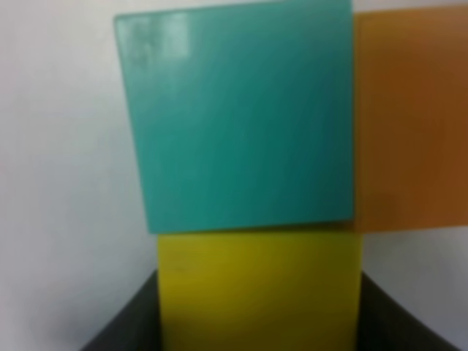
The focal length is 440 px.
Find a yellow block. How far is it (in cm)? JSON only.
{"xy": [259, 289], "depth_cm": 9.5}
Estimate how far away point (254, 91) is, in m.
0.082
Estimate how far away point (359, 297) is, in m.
0.097
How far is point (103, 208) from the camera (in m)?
0.112
